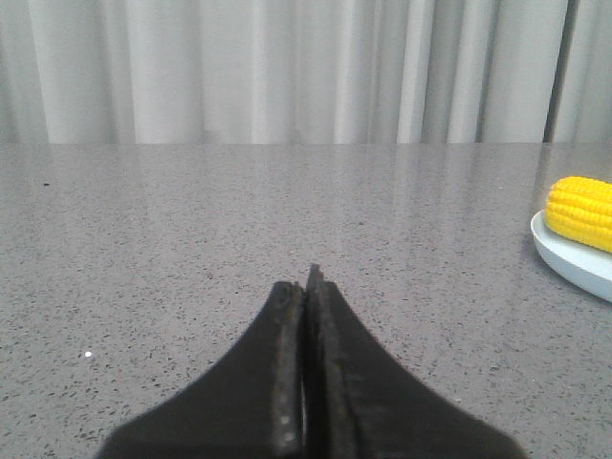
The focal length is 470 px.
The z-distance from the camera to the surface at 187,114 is 28.8 inches.
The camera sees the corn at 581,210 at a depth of 14.5 inches.
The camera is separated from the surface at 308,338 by 4.2 inches.
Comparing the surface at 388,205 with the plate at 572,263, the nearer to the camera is the plate at 572,263.
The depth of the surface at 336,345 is 3.4 inches.
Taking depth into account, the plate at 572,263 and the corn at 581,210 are 2.9 inches apart.
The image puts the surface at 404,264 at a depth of 14.1 inches.
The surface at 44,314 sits 11.4 inches from the camera.
